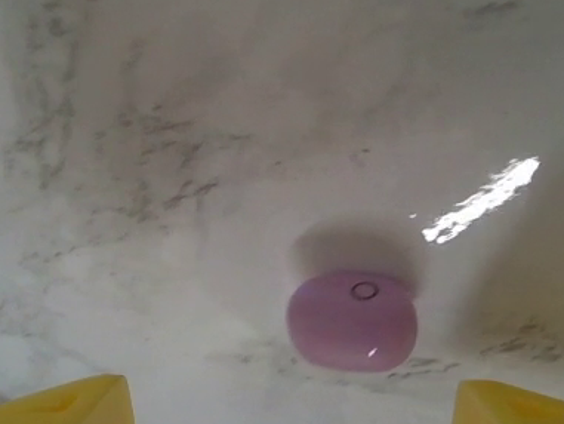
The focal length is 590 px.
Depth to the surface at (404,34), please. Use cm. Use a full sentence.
The depth of the surface at (404,34) is 7.1 centimeters.
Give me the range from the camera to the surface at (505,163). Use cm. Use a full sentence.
The distance from the camera to the surface at (505,163) is 7.7 centimeters.
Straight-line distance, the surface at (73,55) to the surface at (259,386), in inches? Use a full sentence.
The direct distance between the surface at (73,55) and the surface at (259,386) works out to 3.1 inches.
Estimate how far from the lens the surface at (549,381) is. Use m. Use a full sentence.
The surface at (549,381) lies at roughly 0.099 meters from the camera.
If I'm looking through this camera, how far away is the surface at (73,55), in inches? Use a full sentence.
Relative to the camera, the surface at (73,55) sits at a depth of 3.6 inches.
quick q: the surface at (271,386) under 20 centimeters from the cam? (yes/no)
yes
